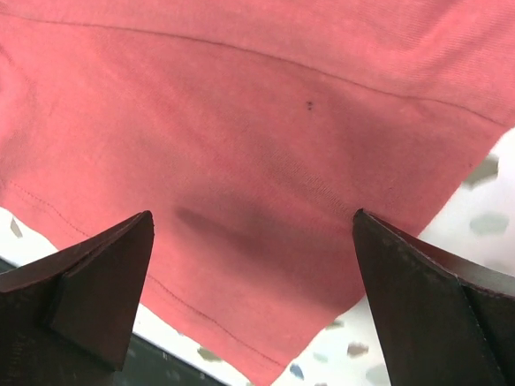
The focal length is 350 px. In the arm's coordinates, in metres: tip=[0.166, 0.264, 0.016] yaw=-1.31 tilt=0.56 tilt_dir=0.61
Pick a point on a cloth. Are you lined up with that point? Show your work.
Cloth: pixel (253, 102)
Where the gripper would land: (256, 213)
Error right in the picture ≈ -0.001 m
Error up in the picture ≈ 0.049 m
Picture right, in the arm's axes = (cos(yaw), sin(yaw)) = (cos(-1.31), sin(-1.31)) = (0.258, -0.966)
Picture up, in the arm's axes = (-sin(yaw), cos(yaw)) = (0.966, 0.258)
Move = error right · picture right + error up · picture up = -0.001 · (0.258, -0.966) + 0.049 · (0.966, 0.258) = (0.047, 0.014) m
New position = tip + move = (0.166, 0.264) + (0.047, 0.014) = (0.213, 0.278) m
Length of the move = √(0.047² + 0.014²) = 0.049 m
Lined up (within 0.02 m)? 0.049 ≥ 0.02, so no
